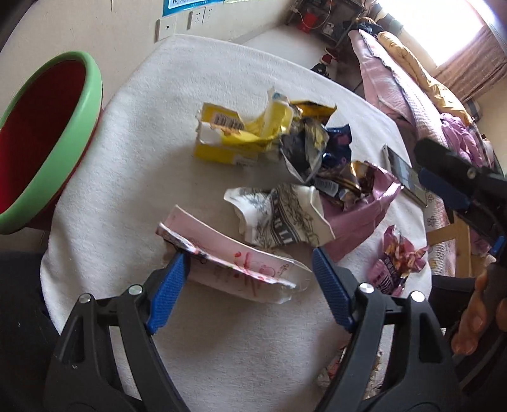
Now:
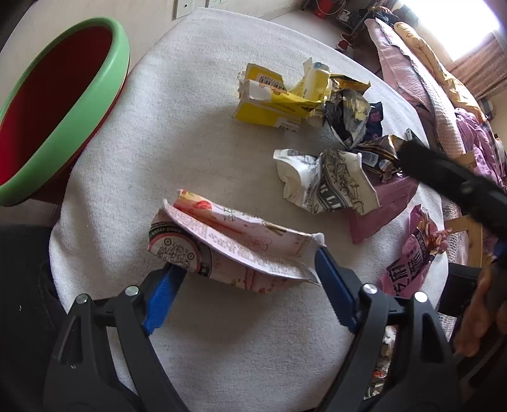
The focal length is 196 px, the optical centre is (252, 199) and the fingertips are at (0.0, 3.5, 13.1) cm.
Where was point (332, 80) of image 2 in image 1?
[294, 108]
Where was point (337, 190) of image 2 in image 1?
[291, 225]
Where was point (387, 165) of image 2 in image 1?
[347, 195]
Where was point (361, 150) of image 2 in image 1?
[322, 180]
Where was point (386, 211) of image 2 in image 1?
[349, 239]
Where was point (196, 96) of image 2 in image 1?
[160, 135]
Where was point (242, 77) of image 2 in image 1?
[200, 117]
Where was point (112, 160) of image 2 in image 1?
[87, 202]
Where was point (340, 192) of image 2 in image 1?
[293, 226]
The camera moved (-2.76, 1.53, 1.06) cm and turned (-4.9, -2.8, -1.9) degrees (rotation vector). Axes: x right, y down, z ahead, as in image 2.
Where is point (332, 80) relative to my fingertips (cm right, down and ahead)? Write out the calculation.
Match in image 1: (294, 108)
Lens distortion: too large to triangulate
Depth ≈ 16.2 cm
Right of the camera ≈ 8.3 cm
Down from the camera ≈ -12.2 cm
Offset = (right, down, depth) - fingertips = (8.3, -12.2, 16.2) - (0.0, 3.5, 13.1) = (8.3, -15.7, 3.1) cm
Would closing now pinch that exact spot? no
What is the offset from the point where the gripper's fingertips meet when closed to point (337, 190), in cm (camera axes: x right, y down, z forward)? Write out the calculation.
Match in image 1: (291, 225)
Lens distortion: too large to triangulate
Depth ≈ 13.7 cm
Right of the camera ≈ 6.4 cm
Down from the camera ≈ -0.6 cm
Offset = (right, down, depth) - fingertips = (6.4, -0.6, 13.7) - (0.0, 3.5, 13.1) = (6.4, -4.1, 0.6) cm
Would closing now pinch that exact spot? no
